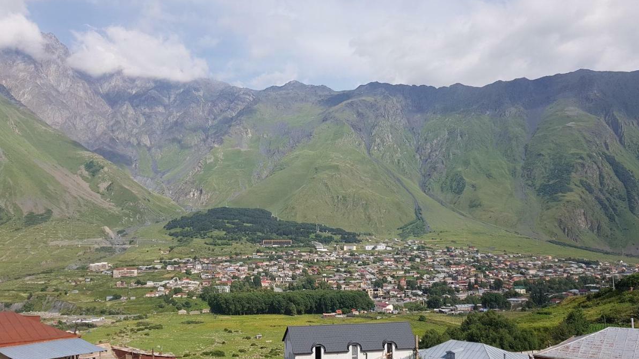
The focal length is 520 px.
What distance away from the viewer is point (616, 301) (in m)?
74.5

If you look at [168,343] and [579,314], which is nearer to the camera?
[579,314]

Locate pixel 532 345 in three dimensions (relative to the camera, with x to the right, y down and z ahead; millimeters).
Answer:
(20481, 15972, 49739)

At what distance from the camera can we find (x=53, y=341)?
1150 inches

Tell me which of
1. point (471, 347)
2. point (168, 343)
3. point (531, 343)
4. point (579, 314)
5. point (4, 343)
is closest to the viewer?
point (4, 343)

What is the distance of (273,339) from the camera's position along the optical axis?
79668 millimetres

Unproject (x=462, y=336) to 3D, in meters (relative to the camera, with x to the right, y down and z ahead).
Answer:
(14.42, 15.85, 52.50)

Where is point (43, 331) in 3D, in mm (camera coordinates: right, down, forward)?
(-15564, 8579, 29609)

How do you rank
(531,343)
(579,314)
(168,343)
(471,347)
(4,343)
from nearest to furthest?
(4,343) → (471,347) → (531,343) → (579,314) → (168,343)

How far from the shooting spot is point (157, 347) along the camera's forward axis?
6485cm

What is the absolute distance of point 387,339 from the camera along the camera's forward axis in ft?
141

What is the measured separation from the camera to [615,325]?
5052cm

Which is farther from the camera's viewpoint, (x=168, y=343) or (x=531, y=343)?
(x=168, y=343)

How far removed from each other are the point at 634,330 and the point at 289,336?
24.9m

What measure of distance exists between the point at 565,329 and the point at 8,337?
48.3 m

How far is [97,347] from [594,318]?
57056 millimetres

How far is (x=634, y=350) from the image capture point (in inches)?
991

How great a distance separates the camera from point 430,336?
51047mm

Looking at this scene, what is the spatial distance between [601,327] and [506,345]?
404 inches

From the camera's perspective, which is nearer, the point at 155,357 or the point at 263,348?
the point at 155,357

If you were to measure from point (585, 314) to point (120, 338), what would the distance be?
6605 cm

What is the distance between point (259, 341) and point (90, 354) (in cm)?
4205

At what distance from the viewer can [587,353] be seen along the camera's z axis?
25.9m
